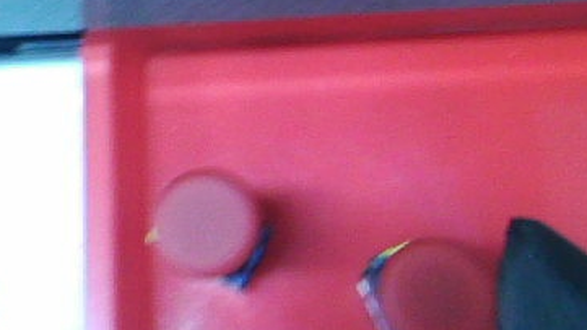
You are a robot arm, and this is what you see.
Q: Is the red button near [207, 217] more than 20mm in width? (Y/N)
A: Y
Q: Please tell me the depth of the red button near [207, 217] as seen from the camera. Give it in mm. Answer in a sentence.
A: As far as I can tell, the red button near [207, 217] is 274mm from the camera.
